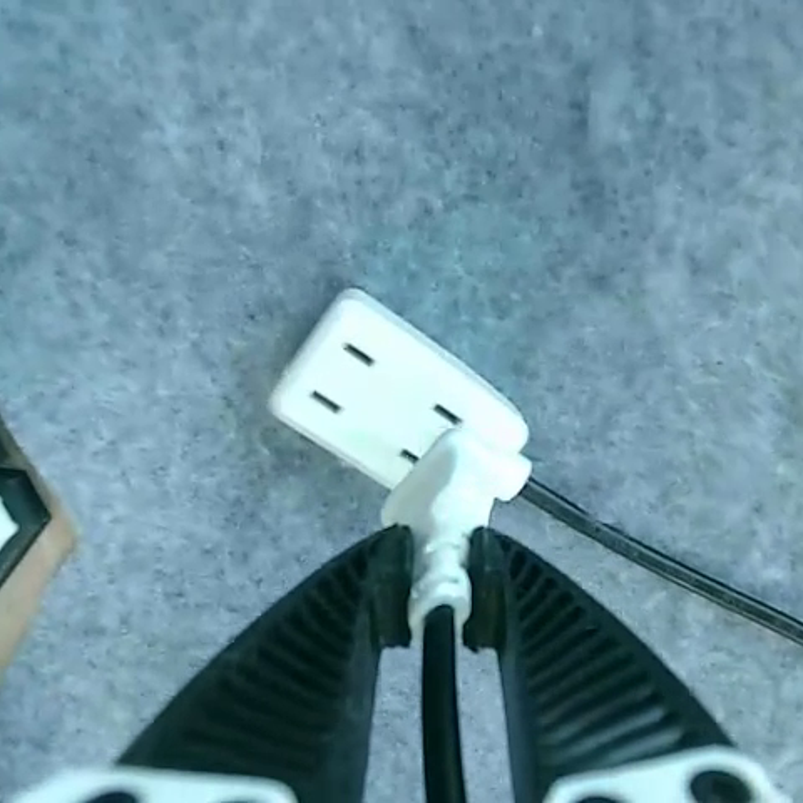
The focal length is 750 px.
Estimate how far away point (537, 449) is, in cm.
17.8
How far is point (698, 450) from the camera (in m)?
0.18
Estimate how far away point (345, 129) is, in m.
0.16
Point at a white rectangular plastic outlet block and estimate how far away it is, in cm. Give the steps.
Location: (368, 388)
Endpoints: (361, 470), (444, 350)
Apparent size = √((444 - 361)² + (470 - 350)²) = 146 px
True size ≈ 3.2 cm
Depth = focal length · true size / apparent size = 750 · 3.2 / 146 = 16.4 cm
